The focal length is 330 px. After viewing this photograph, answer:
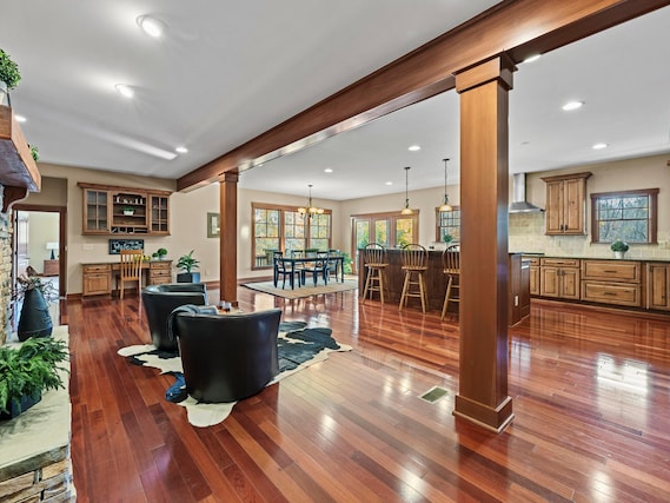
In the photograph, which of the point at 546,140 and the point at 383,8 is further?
the point at 546,140

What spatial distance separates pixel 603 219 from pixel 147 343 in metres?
8.06

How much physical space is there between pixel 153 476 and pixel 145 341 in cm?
261

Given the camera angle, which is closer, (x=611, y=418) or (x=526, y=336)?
(x=611, y=418)

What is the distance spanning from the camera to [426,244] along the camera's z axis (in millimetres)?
9599

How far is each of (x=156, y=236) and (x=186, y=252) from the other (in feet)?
2.70

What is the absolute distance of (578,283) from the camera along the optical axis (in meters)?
6.13

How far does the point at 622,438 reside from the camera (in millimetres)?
2147

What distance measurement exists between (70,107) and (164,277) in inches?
170

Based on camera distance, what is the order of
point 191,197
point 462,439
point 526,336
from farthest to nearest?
point 191,197
point 526,336
point 462,439

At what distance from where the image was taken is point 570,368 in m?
3.28

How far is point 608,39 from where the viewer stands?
2534 mm

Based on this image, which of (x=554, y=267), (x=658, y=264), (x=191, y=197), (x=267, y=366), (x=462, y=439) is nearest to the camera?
(x=462, y=439)

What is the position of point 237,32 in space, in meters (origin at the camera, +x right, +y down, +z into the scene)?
(-0.72, -1.60, 2.36)

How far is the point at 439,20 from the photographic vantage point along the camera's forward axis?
2236 millimetres

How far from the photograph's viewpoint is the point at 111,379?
2837 mm

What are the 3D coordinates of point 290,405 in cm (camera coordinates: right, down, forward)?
(-35, 117, 247)

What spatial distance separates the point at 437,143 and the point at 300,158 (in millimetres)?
2424

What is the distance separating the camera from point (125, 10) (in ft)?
6.92

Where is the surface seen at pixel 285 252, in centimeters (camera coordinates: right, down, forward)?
(-165, 4, 1064)

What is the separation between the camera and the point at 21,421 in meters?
1.55

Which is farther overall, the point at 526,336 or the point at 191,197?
the point at 191,197

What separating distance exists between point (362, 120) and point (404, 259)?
11.5 ft
